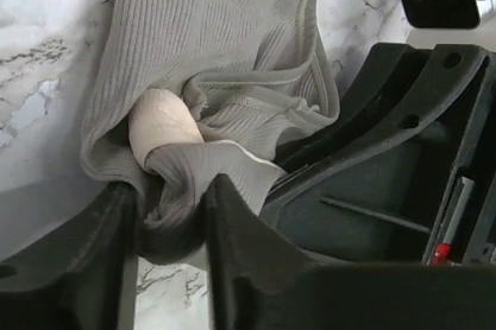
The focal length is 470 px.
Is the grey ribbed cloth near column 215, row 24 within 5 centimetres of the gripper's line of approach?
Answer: Yes
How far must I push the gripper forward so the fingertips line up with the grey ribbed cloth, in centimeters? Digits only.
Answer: 5.1
